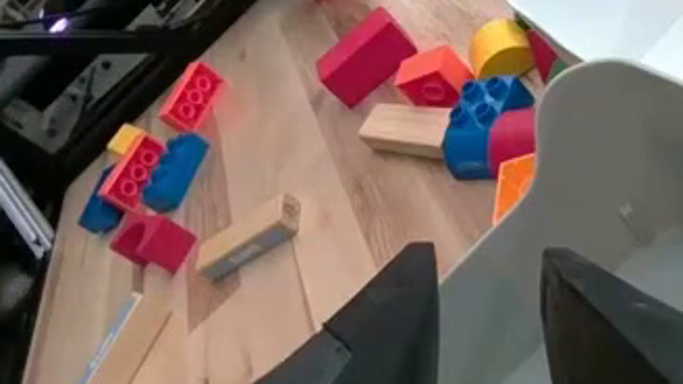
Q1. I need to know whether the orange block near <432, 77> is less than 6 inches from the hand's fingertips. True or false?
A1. False

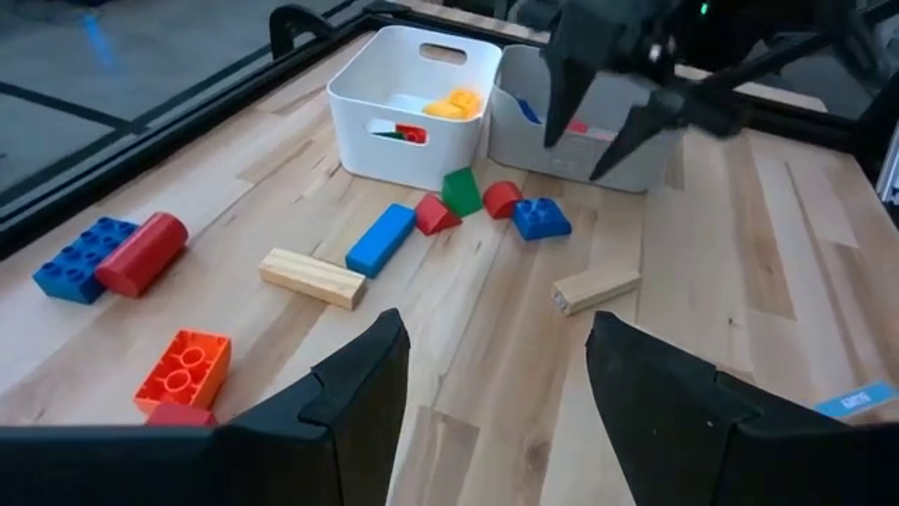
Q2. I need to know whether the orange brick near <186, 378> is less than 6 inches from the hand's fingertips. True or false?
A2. False

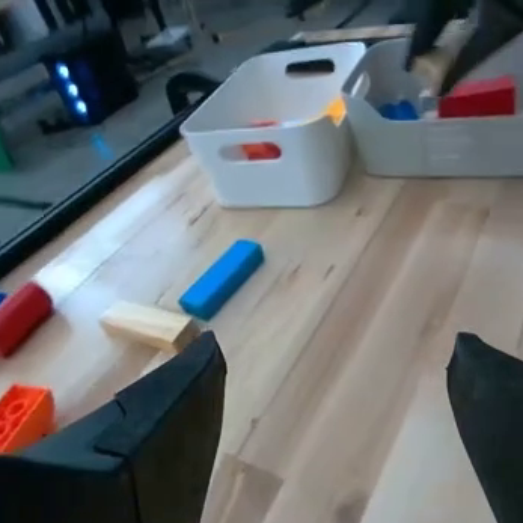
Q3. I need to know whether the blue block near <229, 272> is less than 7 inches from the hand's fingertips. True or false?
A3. False

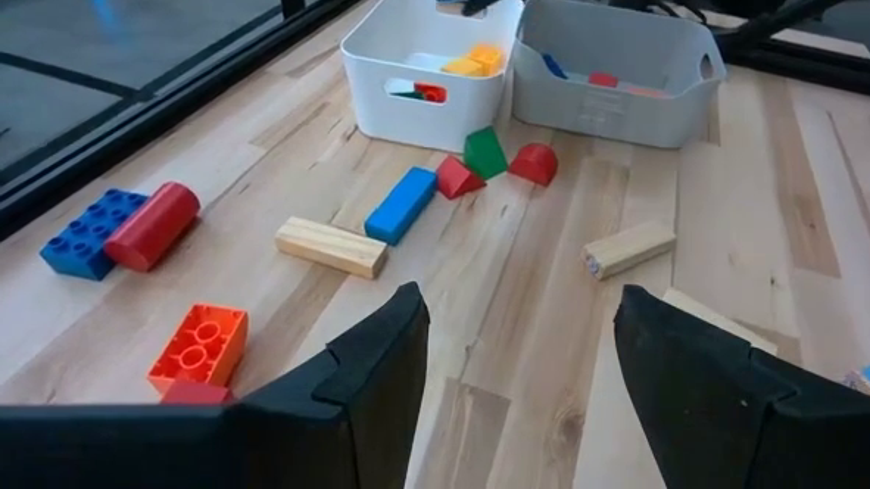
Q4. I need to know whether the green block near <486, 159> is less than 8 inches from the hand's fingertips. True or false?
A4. False

